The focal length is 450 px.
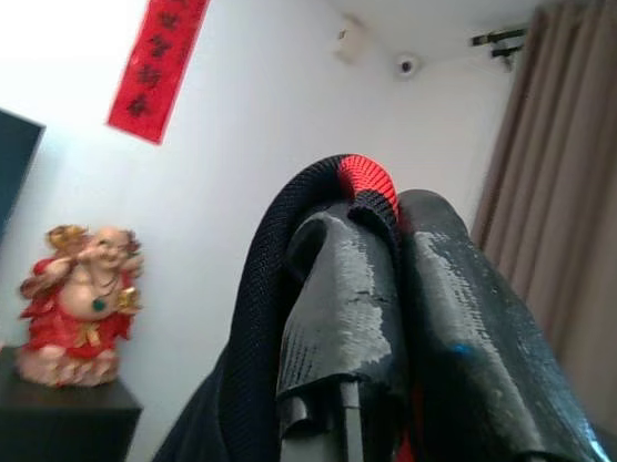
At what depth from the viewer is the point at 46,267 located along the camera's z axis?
1.124m

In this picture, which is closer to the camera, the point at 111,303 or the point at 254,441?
the point at 254,441

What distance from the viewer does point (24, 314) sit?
109.6 cm

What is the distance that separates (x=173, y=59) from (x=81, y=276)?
0.713m

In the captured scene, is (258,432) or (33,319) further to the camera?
(33,319)

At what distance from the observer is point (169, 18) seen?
1.387 m

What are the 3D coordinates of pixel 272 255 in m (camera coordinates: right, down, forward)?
(-0.007, 0.005, 0.092)

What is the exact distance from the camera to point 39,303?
43.55 inches

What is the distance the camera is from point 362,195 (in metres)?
0.078

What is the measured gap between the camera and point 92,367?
1180 mm

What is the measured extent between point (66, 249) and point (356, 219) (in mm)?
1280

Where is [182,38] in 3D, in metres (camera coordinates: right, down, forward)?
(-0.396, -0.610, 1.420)

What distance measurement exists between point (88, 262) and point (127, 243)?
0.114 meters

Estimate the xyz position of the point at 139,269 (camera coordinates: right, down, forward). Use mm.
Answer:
(-509, 117, 1383)

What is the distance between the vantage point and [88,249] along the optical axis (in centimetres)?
118.4

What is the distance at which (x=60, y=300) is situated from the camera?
3.756ft

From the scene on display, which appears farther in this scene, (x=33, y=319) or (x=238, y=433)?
(x=33, y=319)

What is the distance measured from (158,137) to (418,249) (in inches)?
56.90

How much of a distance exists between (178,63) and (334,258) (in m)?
1.511

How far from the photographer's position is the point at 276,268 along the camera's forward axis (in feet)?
0.290

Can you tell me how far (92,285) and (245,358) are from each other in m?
1.237
